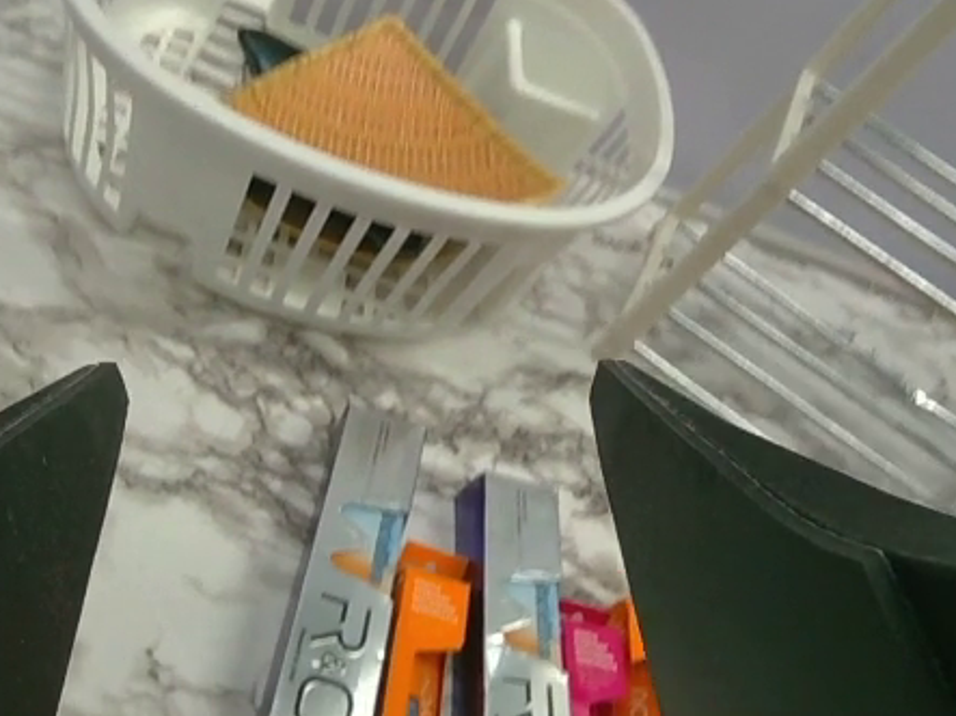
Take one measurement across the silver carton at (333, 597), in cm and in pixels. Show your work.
Actual size ~ 4.7 cm
Edges: (296, 589), (391, 611)
Apparent size = sqrt((391 - 296)**2 + (611 - 589)**2) = 98 px
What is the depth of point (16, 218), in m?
0.52
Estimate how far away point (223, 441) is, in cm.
47.6
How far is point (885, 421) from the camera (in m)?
0.69
